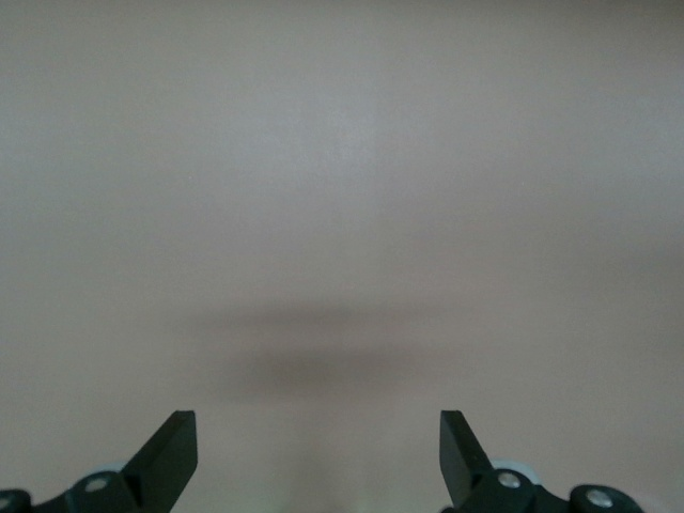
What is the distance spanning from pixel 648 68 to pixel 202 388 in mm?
793

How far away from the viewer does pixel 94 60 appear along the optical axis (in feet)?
1.78

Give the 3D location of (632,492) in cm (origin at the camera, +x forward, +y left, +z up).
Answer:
(68.6, -47.8, -38.6)

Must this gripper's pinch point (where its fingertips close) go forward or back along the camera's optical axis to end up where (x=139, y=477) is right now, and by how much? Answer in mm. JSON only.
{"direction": "back", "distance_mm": 48}

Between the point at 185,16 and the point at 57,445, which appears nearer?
the point at 185,16

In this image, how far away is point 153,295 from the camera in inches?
23.65

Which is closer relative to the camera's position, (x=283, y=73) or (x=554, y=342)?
(x=283, y=73)

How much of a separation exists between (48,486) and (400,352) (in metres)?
0.58

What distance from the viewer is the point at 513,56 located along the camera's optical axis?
0.56 meters

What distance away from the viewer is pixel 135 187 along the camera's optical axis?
57.4 cm

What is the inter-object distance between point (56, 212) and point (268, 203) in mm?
297

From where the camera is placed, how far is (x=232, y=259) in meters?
0.60

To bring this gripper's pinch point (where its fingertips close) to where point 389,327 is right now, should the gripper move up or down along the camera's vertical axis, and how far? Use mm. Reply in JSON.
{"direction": "down", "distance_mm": 38}

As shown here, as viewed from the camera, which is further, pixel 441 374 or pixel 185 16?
pixel 441 374

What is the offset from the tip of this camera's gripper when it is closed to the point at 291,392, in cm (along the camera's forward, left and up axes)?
(47.1, 7.3, -14.0)

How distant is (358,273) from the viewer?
0.61 m

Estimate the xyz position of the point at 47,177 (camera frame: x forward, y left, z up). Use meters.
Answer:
(0.566, 0.411, 0.115)

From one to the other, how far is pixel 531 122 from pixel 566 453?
529mm

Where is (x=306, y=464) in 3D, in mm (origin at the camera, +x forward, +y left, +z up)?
(655, 62, -323)

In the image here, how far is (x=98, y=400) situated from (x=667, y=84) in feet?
3.11

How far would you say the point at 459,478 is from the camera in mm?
127

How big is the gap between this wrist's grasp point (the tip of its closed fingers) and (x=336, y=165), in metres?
0.46

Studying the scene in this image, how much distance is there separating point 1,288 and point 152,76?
14.63 inches

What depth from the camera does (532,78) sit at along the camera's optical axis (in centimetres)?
57.1

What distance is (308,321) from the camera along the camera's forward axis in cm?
61.9
